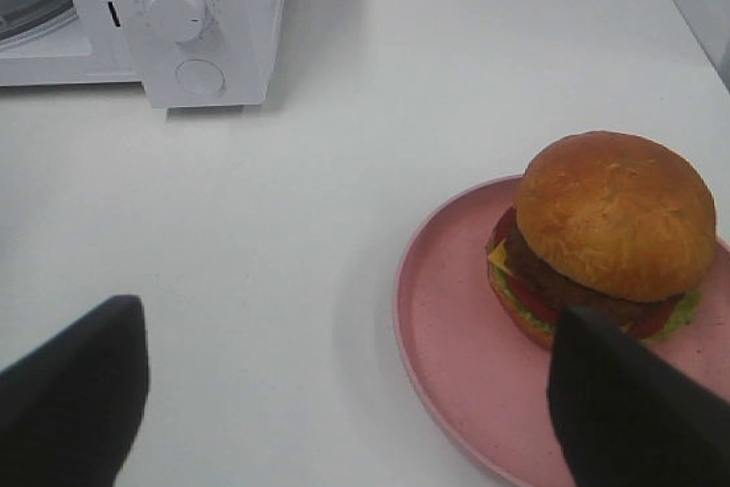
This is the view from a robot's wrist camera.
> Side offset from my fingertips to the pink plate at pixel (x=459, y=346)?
6.3 cm to the right
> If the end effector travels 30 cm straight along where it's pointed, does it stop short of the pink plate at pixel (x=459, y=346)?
nope
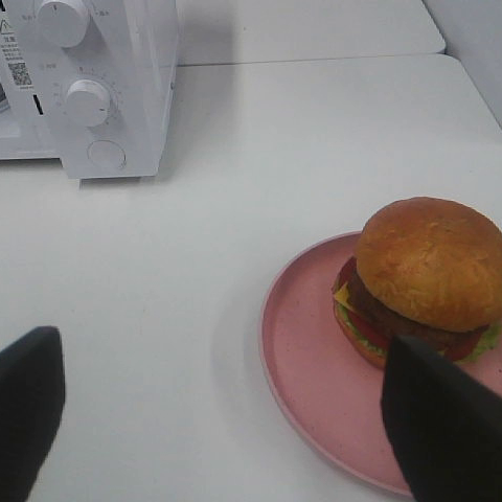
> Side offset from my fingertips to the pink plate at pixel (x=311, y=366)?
6.3 cm to the right
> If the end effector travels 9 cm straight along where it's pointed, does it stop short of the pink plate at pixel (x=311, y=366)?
yep
